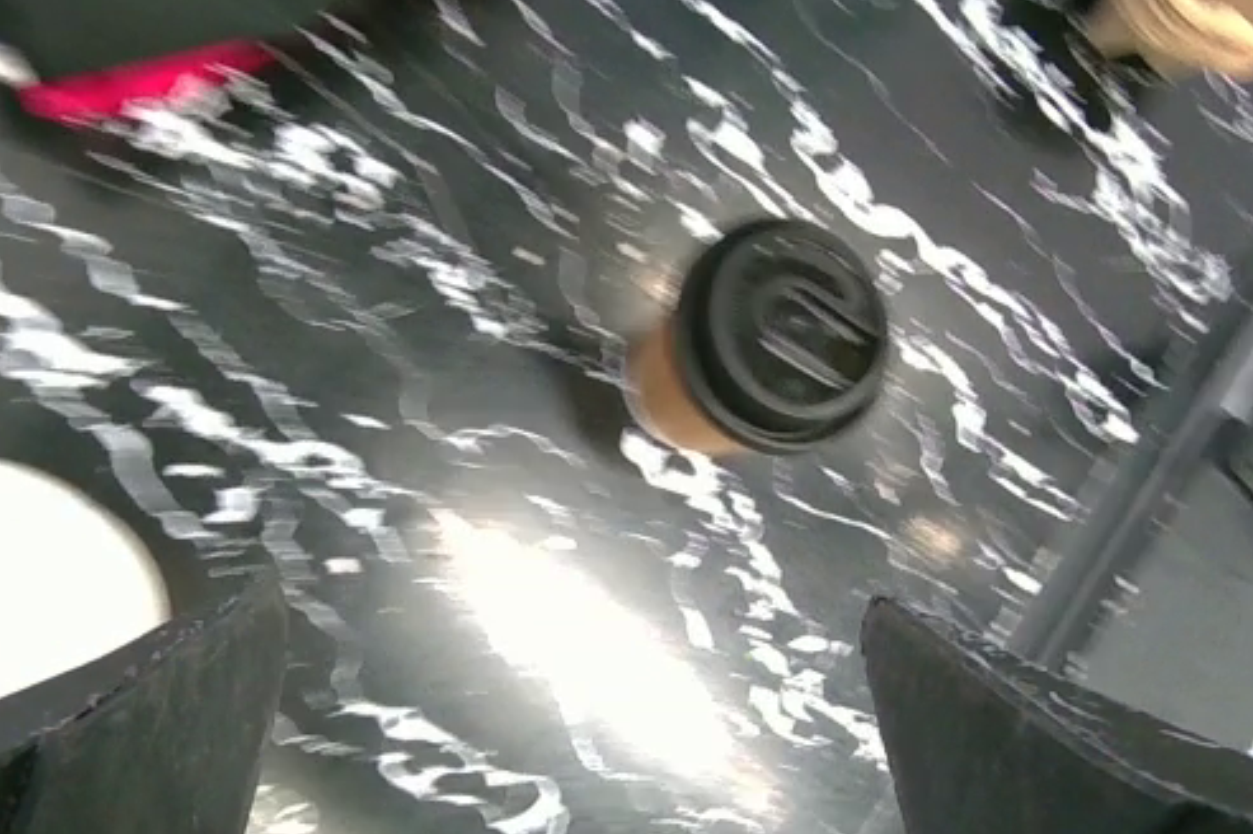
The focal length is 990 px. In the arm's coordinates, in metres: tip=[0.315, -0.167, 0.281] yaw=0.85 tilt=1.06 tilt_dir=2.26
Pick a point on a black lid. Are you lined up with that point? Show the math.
Black lid: at (778, 319)
Where the gripper would land if lowered vertically: (405, 642)
Gap right in the picture: about 0.116 m
Gap up in the picture: about 0.114 m
Picture right, in the arm's axes = (cos(yaw), sin(yaw)) = (cos(0.85), sin(0.85)) = (0.660, 0.751)
Picture up, in the arm's axes = (-sin(yaw), cos(yaw)) = (-0.751, 0.660)
Move = gap right * picture right + gap up * picture up = 0.116 * (0.660, 0.751) + 0.114 * (-0.751, 0.660) = (-0.009, 0.162) m
Target = tip + move = (0.315, -0.167) + (-0.009, 0.162) = (0.306, -0.005) m
Distance to move = sqrt((-0.009)^2 + 0.162^2) = 0.162 m
Lined up (within 0.02 m)? 0.162 >= 0.02, so no
